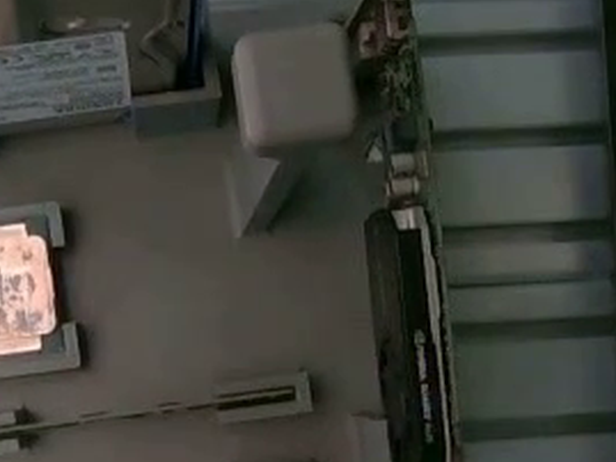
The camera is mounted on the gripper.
What's the distance to the hard drive at (12, 17) from the camera position in centimetres? Format: JSON
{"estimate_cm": 24.7}
What's the distance to the upright expansion card at (411, 337) from the camera position in centimetres? Format: JSON
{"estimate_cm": 29.4}
What's the distance to the silver-topped processor at (1, 291) from the camera position in centimetres? Format: JSON
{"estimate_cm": 33.3}
